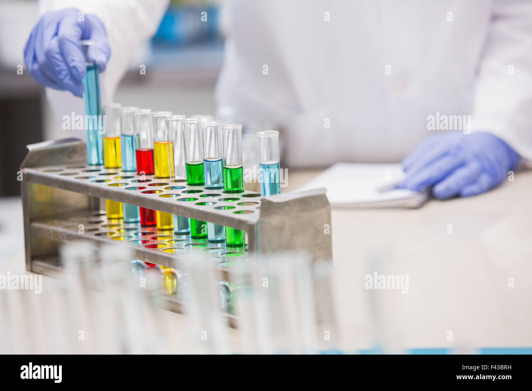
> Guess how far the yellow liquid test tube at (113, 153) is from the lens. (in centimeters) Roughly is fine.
101
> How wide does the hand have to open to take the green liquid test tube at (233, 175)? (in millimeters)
17
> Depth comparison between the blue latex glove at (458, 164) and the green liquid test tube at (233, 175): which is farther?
blue latex glove
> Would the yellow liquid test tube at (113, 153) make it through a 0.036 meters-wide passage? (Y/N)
Y
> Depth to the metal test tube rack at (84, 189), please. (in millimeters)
953
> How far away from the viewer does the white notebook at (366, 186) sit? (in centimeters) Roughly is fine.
121
